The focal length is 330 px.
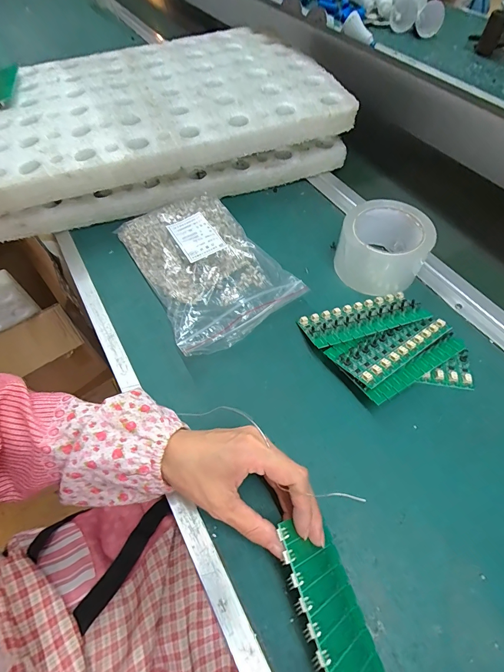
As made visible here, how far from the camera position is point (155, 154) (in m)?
0.436

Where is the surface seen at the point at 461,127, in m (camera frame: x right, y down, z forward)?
(0.315, -0.313, 0.506)

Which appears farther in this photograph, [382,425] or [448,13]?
[448,13]

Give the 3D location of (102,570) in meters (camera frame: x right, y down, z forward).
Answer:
(-0.164, 0.258, 0.357)

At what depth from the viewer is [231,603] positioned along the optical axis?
249 millimetres

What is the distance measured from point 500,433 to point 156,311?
38.8 centimetres

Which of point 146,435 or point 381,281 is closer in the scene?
point 146,435

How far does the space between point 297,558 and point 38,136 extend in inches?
23.06

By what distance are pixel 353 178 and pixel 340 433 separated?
44.0 centimetres

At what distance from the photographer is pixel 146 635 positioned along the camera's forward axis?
12.38 inches

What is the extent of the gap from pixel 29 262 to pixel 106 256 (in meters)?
0.562

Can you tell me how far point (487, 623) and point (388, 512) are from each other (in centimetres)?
9.4

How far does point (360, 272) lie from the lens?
41.6 centimetres

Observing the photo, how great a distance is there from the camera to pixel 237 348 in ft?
1.202

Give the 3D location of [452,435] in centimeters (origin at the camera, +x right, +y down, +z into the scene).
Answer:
(19.6, 9.8, 32.5)

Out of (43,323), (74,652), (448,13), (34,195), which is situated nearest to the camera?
(74,652)

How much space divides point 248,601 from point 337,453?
0.466 ft

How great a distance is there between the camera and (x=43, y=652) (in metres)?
0.265

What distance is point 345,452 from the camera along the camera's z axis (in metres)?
0.320

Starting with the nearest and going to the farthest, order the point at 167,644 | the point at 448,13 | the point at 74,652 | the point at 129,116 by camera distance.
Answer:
the point at 74,652 → the point at 167,644 → the point at 129,116 → the point at 448,13

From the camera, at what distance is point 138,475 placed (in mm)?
256

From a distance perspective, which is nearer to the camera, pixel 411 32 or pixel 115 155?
pixel 115 155

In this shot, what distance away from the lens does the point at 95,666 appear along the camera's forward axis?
11.60 inches
